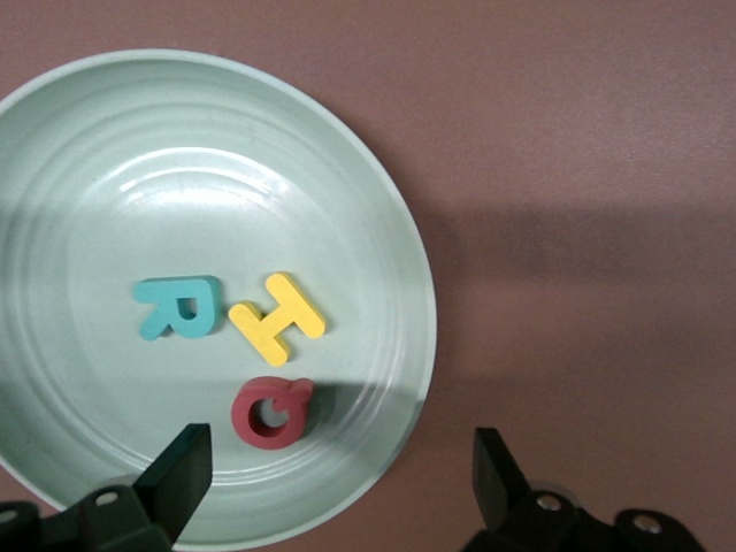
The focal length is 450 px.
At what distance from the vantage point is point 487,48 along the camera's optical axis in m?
0.172

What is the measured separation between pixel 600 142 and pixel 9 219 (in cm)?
24.3

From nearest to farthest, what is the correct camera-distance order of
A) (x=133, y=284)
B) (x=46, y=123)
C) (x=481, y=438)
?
(x=481, y=438)
(x=46, y=123)
(x=133, y=284)

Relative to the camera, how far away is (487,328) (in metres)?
0.194

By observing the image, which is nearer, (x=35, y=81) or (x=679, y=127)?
(x=35, y=81)

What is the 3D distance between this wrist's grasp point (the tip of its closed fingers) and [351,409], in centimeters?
3.2

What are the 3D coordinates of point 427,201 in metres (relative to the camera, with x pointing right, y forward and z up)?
(0.023, 0.184, 0.033)

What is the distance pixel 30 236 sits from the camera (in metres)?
0.186

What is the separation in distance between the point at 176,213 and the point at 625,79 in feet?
0.616

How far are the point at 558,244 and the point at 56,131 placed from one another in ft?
0.673

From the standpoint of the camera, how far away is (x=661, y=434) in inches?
7.95

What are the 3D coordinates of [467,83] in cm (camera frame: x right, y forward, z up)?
(3.8, 17.5, 7.8)

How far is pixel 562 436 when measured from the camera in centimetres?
20.3

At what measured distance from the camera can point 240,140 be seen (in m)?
0.176

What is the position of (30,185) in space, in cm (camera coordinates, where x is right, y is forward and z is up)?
(-13.8, 17.9, 3.9)

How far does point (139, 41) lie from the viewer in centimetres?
17.6

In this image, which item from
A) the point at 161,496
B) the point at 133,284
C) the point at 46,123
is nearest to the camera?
the point at 161,496

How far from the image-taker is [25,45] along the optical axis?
0.177 m

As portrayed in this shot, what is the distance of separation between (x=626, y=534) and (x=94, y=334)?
0.207m

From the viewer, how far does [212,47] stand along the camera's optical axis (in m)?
0.175

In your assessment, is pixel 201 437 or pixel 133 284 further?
pixel 133 284

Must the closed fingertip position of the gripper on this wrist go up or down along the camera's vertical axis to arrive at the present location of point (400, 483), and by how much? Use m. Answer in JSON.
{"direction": "down", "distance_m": 0.034}

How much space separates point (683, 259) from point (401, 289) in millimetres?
121

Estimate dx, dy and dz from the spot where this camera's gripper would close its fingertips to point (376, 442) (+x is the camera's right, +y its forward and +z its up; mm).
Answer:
(12, 18, -4)

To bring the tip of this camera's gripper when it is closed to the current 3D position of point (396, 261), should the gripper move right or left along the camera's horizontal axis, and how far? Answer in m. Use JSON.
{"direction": "right", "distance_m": 0.020}

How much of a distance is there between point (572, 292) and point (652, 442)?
8.3cm
